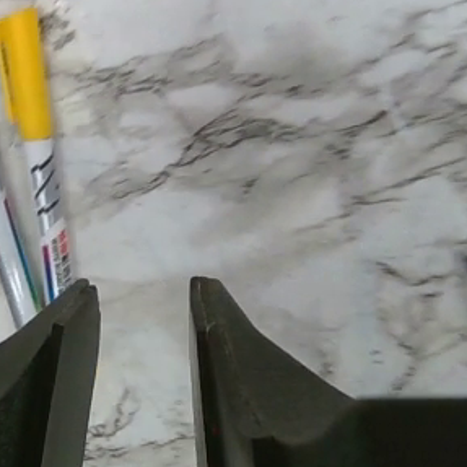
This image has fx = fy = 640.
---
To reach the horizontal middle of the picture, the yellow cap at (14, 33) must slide right.
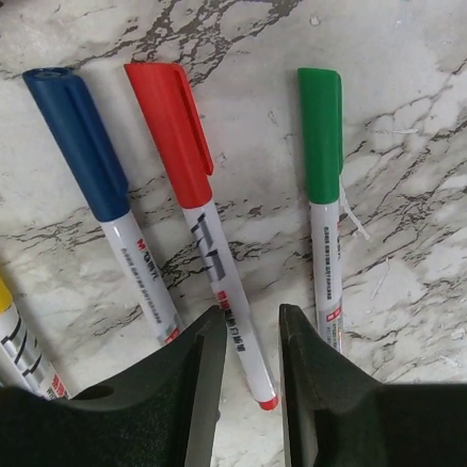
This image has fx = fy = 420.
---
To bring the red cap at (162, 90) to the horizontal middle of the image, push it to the right.
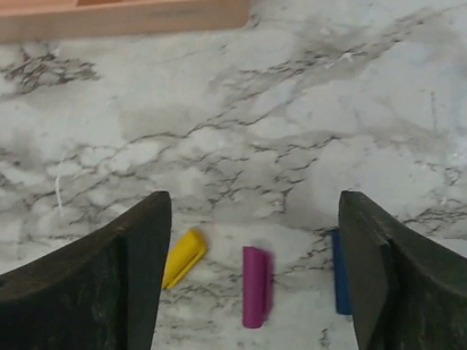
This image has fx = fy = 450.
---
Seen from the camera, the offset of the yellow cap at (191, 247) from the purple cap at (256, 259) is 36 millimetres left, 4 millimetres up and 8 millimetres forward.
